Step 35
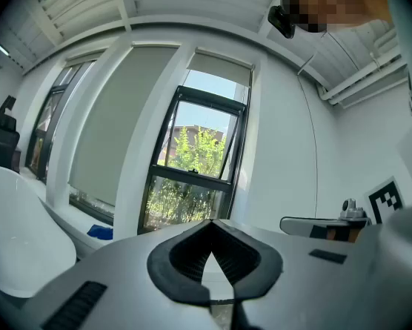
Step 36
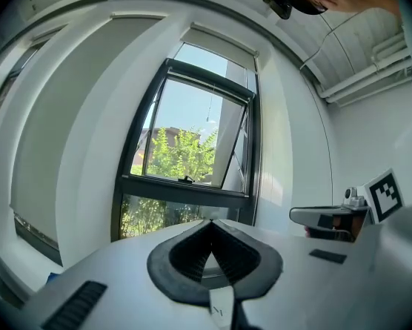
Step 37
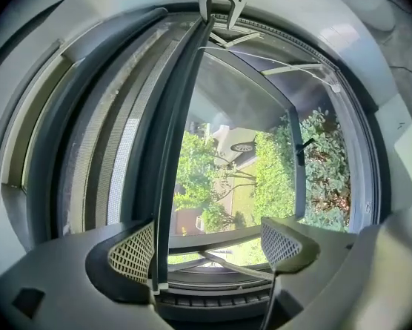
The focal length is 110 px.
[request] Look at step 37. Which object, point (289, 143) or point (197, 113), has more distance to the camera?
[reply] The farther one is point (289, 143).
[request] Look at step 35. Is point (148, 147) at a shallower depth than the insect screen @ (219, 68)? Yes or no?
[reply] Yes.
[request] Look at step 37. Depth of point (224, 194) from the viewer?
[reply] The depth is 28.6 cm.
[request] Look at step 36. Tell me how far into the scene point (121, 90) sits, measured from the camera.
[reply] Somewhere near 29.3 cm.
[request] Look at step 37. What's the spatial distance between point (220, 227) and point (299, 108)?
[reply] Looks like 83.5 cm.
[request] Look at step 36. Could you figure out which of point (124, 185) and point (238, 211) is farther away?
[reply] Farther: point (238, 211)
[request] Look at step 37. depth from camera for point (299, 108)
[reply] That's 55.3 cm.
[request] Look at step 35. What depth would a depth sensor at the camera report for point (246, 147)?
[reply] Somewhere near 92.7 cm.
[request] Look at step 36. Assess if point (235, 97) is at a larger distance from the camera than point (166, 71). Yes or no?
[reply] Yes.
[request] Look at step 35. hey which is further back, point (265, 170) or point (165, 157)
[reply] Point (165, 157) sits farther back.
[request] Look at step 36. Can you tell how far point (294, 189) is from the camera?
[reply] I'd estimate 43.7 cm.
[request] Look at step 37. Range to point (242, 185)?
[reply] 32.0 cm from the camera.
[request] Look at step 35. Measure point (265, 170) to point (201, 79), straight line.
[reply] It comes to 126.3 cm.
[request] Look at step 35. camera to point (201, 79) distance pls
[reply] Looks like 117.5 cm.
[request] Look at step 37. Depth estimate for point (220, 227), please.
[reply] 26.2 cm or so.
